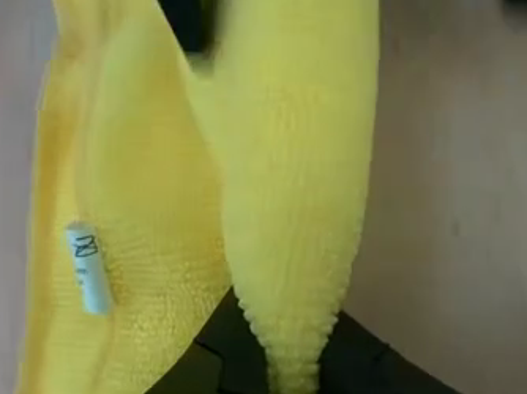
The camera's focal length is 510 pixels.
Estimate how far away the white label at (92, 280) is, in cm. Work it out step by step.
Real span ~ 2.5 cm
Opposite edges: (78, 223), (101, 314)
Span in the image = sqrt((101 - 78)**2 + (314 - 223)**2) = 94 px
Distance from the camera = focal length * real span / span in the image = 510 * 2.5 / 94 = 13.6 cm
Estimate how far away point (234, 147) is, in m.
0.093
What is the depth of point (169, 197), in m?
0.126
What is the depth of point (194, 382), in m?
0.064
